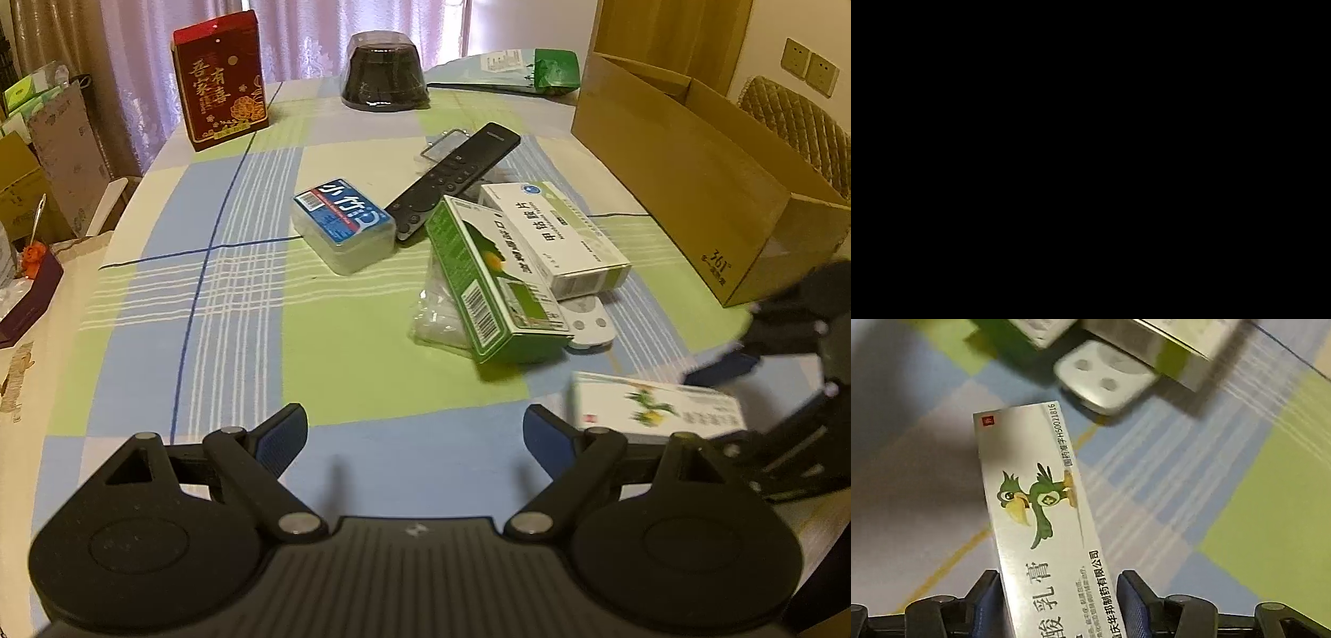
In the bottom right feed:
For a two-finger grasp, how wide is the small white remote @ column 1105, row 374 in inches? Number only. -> 1.6
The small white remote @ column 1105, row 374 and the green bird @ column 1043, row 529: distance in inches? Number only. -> 3.8
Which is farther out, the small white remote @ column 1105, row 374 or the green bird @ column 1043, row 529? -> small white remote
